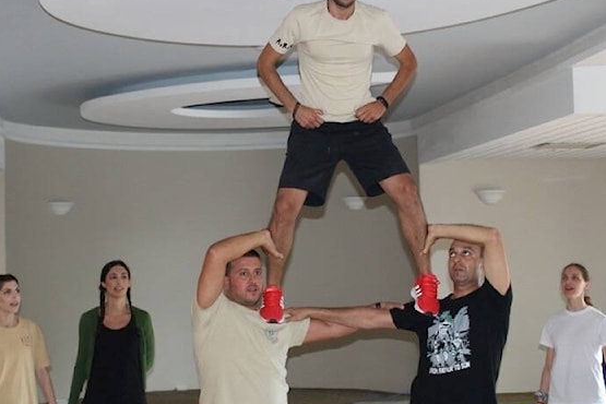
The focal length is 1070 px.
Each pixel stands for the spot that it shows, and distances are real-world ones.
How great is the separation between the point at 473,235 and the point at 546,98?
3803 mm

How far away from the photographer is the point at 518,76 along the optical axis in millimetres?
8101

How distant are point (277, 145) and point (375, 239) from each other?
59.1 inches

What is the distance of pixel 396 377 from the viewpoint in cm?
1123

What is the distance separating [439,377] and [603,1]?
9.10 ft

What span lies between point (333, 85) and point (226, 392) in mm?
1206

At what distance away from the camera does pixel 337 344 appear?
455 inches

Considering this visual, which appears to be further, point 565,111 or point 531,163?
point 531,163

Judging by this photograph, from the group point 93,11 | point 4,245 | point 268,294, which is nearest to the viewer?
point 268,294

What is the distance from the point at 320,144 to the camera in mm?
3995

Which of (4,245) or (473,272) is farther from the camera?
(4,245)

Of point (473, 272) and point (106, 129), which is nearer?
point (473, 272)

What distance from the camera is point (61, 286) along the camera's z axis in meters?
11.2

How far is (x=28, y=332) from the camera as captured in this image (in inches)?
218

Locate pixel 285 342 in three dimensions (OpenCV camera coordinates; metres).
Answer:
(-0.07, 0.54, 4.10)

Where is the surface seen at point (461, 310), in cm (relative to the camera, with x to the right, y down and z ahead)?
(63, 43, 424)

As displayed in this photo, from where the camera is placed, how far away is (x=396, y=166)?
13.3 feet

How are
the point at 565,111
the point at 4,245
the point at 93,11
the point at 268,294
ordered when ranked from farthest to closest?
the point at 4,245
the point at 565,111
the point at 93,11
the point at 268,294

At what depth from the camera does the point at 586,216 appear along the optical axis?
10.8 m

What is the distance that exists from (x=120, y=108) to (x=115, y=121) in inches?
31.2

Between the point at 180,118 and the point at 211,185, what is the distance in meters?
2.60

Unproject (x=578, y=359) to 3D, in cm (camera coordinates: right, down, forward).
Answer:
(149, 86, 581)

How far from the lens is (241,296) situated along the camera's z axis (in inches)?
160
